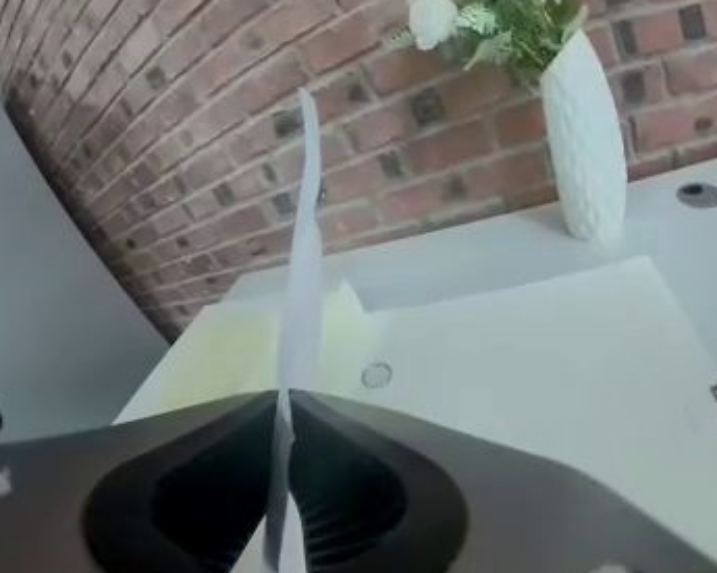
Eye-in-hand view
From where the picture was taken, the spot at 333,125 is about 392 millimetres away.
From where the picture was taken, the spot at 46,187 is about 482 millimetres away.
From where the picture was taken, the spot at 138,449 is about 60 millimetres away.
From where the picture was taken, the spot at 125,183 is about 525 millimetres away.
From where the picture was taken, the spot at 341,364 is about 326 millimetres away.
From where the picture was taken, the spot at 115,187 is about 539 millimetres away.
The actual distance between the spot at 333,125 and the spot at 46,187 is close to 691 millimetres.
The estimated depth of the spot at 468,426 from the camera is 232 millimetres.
